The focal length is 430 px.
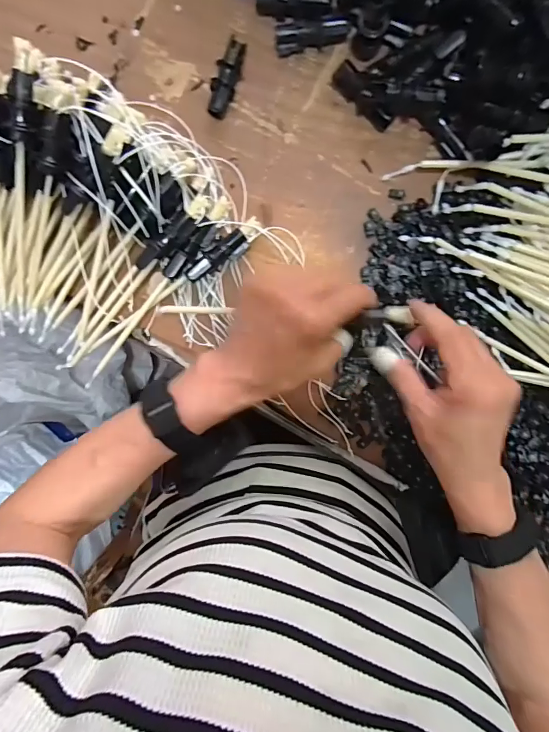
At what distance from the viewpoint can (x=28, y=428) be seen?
65.3 centimetres

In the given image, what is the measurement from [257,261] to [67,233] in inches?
6.89

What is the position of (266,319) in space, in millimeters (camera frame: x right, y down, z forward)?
(-6, -32, 289)

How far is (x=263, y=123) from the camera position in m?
0.410

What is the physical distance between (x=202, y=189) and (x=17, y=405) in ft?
2.192

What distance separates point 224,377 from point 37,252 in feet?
0.770

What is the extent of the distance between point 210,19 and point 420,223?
0.275m

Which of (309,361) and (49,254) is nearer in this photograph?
(309,361)

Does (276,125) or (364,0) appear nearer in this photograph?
(364,0)

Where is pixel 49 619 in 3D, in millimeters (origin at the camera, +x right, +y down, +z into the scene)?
(-112, 126, 208)

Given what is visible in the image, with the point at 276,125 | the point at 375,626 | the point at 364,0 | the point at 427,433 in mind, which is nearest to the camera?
the point at 375,626

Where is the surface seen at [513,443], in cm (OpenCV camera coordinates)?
(22.2, 7.2, 39.8)

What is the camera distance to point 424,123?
15.55 inches

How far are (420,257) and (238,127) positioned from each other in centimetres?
21.4

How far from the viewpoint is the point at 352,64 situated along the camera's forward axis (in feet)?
1.267

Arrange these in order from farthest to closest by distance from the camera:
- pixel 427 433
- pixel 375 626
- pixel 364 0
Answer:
pixel 364 0 → pixel 427 433 → pixel 375 626

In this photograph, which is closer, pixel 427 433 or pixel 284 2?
pixel 427 433

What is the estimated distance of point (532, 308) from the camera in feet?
1.231

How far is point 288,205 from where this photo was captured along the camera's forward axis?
415 mm

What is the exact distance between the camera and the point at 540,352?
0.386 meters

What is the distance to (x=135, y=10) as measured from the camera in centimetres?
40.5

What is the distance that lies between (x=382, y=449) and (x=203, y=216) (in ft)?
0.921

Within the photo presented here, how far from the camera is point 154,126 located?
1.264 feet
